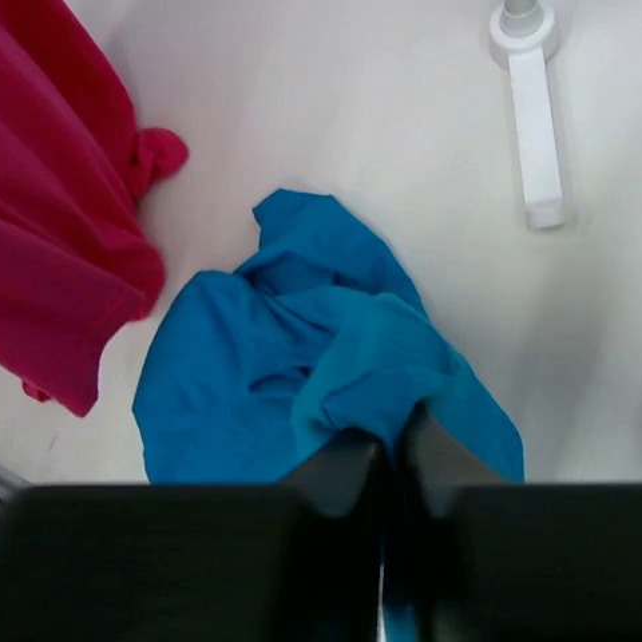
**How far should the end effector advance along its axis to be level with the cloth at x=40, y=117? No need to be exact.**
In the gripper's forward direction, the gap from the tips to the cloth at x=40, y=117 measures 27 cm.

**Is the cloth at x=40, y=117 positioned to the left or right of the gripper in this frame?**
The cloth at x=40, y=117 lies to the gripper's left.

